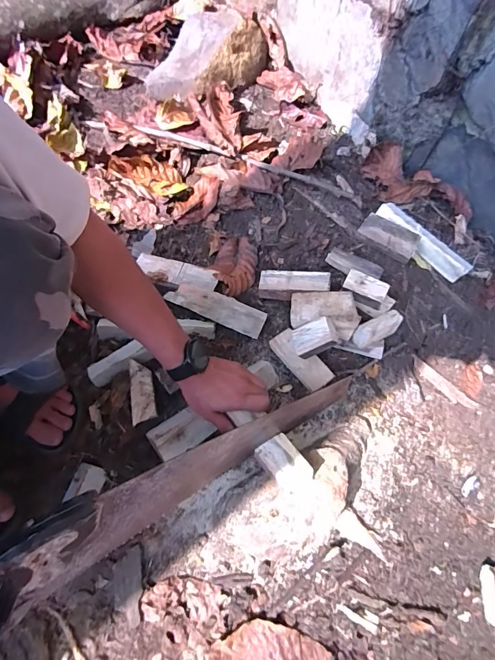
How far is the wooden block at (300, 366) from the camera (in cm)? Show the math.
Endpoints: (277, 335), (325, 385)
Physical size ≈ 10.9 cm
Size in pixels = √((325 - 277)² + (385 - 335)²) = 69 px
Focal length ≈ 390 px
Distance from the camera = focal length · physical size / size in pixels = 390 · 10.9 / 69 = 61.6 cm
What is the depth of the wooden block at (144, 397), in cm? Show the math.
Endpoints: (131, 360), (136, 426)
Physical size ≈ 10.0 cm
Size in pixels = √((136 - 131)² + (426 - 360)²) = 66 px
Distance from the camera = focal length · physical size / size in pixels = 390 · 10.0 / 66 = 59.1 cm
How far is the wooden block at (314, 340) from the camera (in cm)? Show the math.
Endpoints: (293, 346), (334, 328)
Physical size ≈ 6.9 cm
Size in pixels = √((334 - 293)² + (346 - 328)²) = 45 px
Distance from the camera = focal length · physical size / size in pixels = 390 · 6.9 / 45 = 59.8 cm
